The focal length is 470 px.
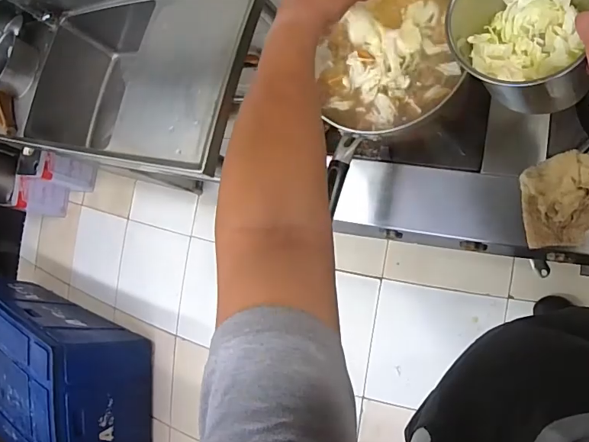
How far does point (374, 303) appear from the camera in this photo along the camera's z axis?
4.802 feet

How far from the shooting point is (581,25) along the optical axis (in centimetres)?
32.0

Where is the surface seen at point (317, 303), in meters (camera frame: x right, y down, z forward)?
(0.014, 0.052, 0.297)

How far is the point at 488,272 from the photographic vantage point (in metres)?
1.320

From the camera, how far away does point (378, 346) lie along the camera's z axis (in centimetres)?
143.9

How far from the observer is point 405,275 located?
4.744ft

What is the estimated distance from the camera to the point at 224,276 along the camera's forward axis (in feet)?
1.028

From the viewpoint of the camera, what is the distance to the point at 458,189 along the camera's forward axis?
0.760m

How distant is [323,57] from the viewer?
2.424 ft

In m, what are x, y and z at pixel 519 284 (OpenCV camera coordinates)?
(0.664, 0.205, 1.287)

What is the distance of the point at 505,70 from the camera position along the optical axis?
0.425m

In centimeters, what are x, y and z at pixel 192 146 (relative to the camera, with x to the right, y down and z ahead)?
(-18.6, -12.6, 82.1)

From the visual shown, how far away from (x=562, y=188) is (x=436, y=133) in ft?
0.687
